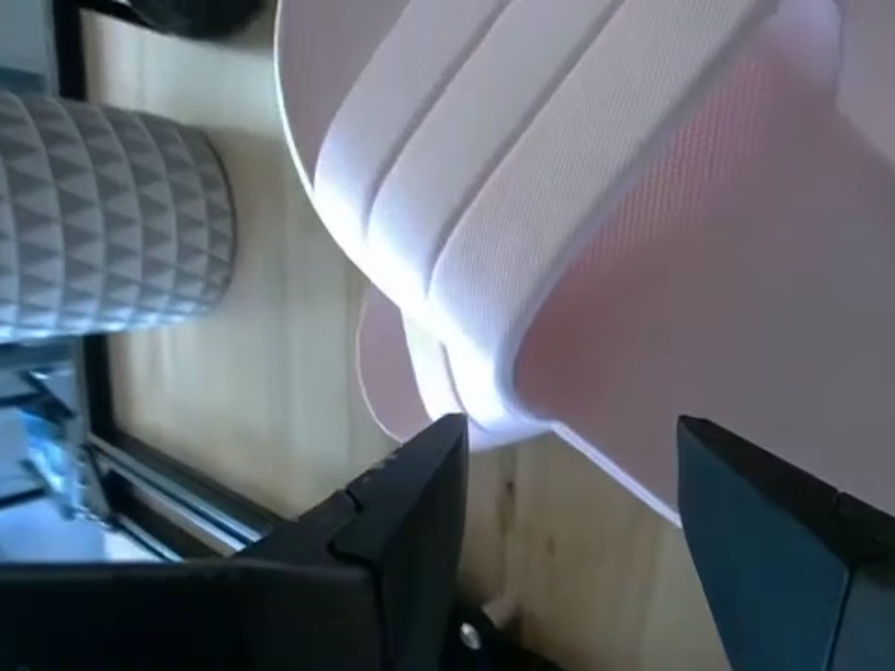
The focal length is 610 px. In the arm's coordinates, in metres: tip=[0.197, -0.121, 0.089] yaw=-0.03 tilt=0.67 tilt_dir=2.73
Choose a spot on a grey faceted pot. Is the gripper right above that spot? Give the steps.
Grey faceted pot: at (94, 217)
Going straight down, the gripper lands at: (745, 372)
Gap right in the image ≈ -0.288 m
Gap up in the image ≈ 0.058 m
Image right, in the arm's axes = (cos(yaw), sin(yaw)) = (cos(-0.03), sin(-0.03)) = (1.000, -0.030)
Image up, in the arm's axes = (-sin(yaw), cos(yaw)) = (0.030, 1.000)
Move = gap right · image right + gap up · image up = -0.288 · (1.000, -0.030) + 0.058 · (0.030, 1.000) = (-0.286, 0.067) m
New position = tip + move = (0.197, -0.121) + (-0.286, 0.067) = (-0.089, -0.054) m
Length of the move = √((-0.286)² + 0.067²) = 0.294 m
Lined up (within 0.02 m)? 0.294 ≥ 0.02, so no
